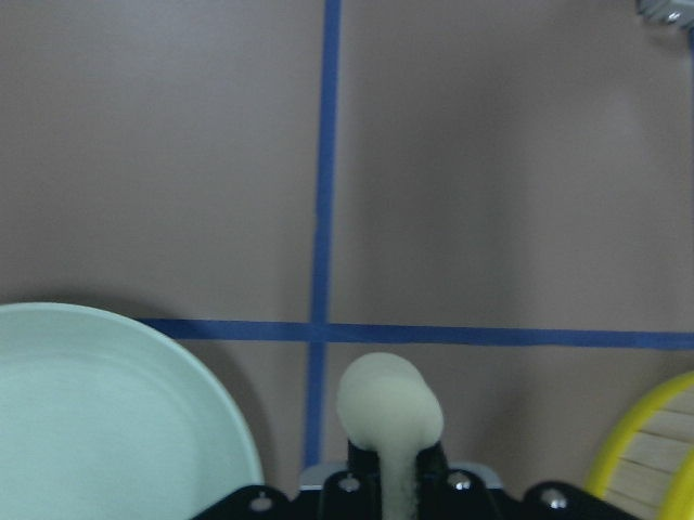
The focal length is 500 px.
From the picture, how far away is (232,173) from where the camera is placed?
0.269m

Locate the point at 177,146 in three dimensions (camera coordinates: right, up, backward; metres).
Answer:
(-0.092, 0.059, -0.265)

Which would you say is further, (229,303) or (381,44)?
(381,44)

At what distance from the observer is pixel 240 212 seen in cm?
26.6

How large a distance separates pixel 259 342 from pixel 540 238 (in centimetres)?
17.4

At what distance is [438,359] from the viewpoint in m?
0.276

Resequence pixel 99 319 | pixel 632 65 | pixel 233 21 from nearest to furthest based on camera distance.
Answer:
pixel 99 319 → pixel 233 21 → pixel 632 65

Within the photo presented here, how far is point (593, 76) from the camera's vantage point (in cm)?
32.1

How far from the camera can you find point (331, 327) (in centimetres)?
26.7

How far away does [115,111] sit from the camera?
10.28 inches

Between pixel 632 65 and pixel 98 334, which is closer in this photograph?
pixel 98 334

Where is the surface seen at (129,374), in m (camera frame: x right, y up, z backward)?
(-0.106, -0.055, -0.238)

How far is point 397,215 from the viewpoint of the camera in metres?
0.284

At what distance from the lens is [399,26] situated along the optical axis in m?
0.299

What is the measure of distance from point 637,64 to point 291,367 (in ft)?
0.966

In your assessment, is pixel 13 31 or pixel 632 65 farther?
pixel 632 65

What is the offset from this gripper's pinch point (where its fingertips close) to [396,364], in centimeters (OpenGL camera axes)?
(0.3, 2.3, -0.8)

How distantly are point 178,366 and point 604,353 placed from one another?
23.8cm

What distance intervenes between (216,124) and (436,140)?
125mm

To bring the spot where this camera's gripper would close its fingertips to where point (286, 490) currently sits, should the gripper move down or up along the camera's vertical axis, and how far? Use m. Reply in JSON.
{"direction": "down", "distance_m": 0.057}

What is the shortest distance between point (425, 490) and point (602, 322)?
0.222m

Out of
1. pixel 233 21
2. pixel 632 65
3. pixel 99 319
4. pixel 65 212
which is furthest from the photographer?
pixel 632 65

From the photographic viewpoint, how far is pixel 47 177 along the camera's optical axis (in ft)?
0.822

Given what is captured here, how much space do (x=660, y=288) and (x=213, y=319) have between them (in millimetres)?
268

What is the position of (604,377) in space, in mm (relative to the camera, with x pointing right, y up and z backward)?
(148, -70, -294)

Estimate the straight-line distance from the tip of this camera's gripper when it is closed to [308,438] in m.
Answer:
0.107

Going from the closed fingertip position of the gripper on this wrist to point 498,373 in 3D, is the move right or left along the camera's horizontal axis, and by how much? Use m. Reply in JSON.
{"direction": "right", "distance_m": 0.070}
